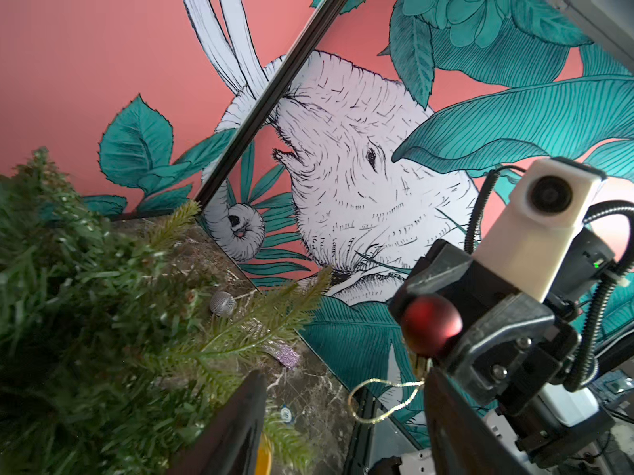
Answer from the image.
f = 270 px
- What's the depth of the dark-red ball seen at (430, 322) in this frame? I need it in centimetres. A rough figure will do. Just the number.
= 11
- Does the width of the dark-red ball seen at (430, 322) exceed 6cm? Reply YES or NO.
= NO
